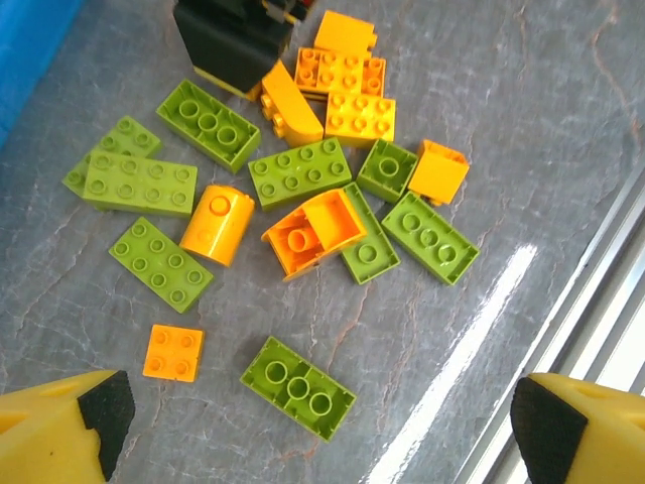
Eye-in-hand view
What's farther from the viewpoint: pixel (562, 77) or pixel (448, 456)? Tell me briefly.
Pixel (562, 77) is further.
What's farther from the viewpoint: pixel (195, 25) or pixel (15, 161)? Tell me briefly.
Pixel (15, 161) is further.
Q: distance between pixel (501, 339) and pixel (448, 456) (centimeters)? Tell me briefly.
About 8.4 centimeters apart.
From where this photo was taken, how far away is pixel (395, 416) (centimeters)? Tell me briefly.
Approximately 25.6 centimeters.
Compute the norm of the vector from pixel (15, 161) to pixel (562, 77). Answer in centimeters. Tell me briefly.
About 41.5 centimeters, straight-line.
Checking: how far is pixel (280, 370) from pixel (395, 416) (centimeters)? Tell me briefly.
About 8.3 centimeters apart.
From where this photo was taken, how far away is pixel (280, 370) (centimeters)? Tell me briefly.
23.9 centimeters from the camera.
